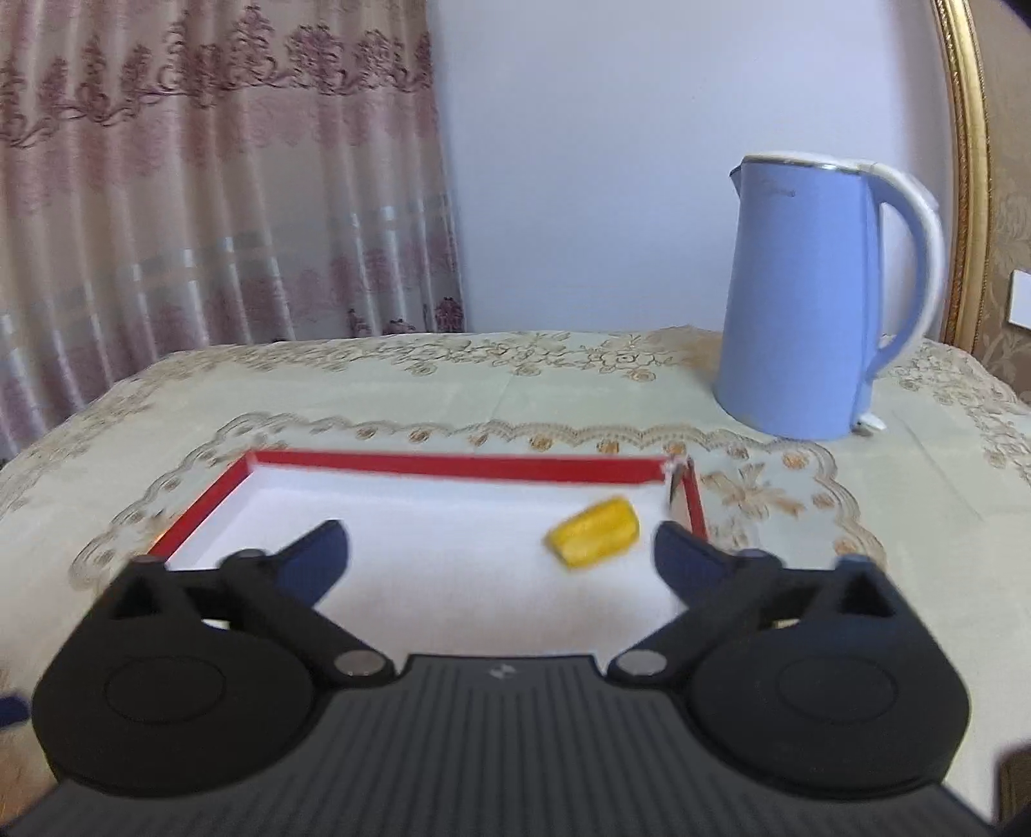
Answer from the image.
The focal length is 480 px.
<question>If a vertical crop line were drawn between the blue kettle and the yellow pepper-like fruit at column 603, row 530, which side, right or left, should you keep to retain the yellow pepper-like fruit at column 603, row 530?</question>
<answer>left</answer>
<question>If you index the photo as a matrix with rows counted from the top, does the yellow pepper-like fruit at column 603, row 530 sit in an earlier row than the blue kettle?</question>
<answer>no</answer>
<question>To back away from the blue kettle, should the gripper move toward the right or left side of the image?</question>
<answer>left</answer>
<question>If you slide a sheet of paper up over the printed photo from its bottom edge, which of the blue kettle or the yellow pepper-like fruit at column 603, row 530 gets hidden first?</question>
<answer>the yellow pepper-like fruit</answer>
